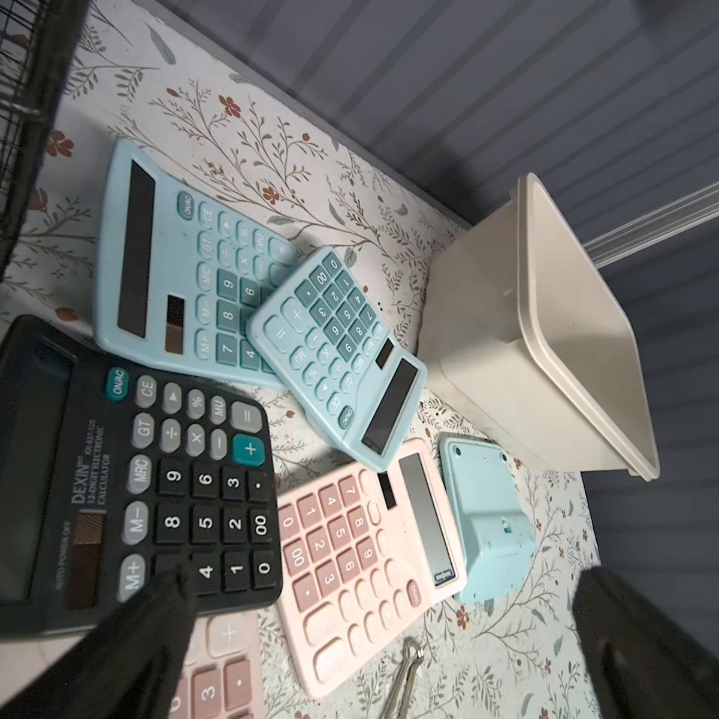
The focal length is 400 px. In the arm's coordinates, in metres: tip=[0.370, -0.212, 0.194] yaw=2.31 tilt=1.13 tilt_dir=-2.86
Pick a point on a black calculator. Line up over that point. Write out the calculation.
Black calculator: pixel (103, 480)
Spot straight below the gripper: (144, 584)
Offset right in the image ≈ -0.038 m
Offset up in the image ≈ 0.040 m
Image right, in the arm's axes = (cos(yaw), sin(yaw)) = (cos(2.31), sin(2.31)) = (-0.674, 0.739)
Image up, in the arm's axes = (-sin(yaw), cos(yaw)) = (-0.739, -0.674)
Move = offset right × image right + offset up × image up = -0.038 × (-0.674, 0.739) + 0.040 × (-0.739, -0.674) = (-0.004, -0.055) m
Goal = tip + move = (0.370, -0.212) + (-0.004, -0.055) = (0.366, -0.267) m
Length of the move = √((-0.004)² + (-0.055)²) = 0.055 m
Lined up before the move (within 0.02 m)? 0.055 ≥ 0.02, so no
